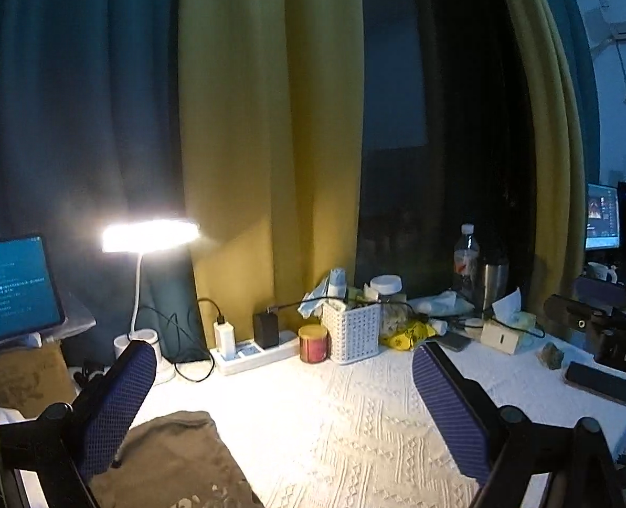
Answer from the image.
### What depth would a depth sensor at the camera report for the point at (491, 371)? No need to be exact.
Approx. 52 centimeters

### Give me the direct distance from the point at (399, 379) to the point at (389, 352). No need to be exact.
Approx. 10 centimeters

### Estimate depth: the point at (471, 109). No need to be exact.
Approx. 100 centimeters

### Compared with the point at (448, 323), is the point at (399, 379) farther from the camera?
Nope

### Is the point at (335, 462) nearer the camera than the point at (389, 352) is?
Yep

### How far does the camera sit from the point at (235, 418)? No need to be exact.
Approx. 44 centimeters

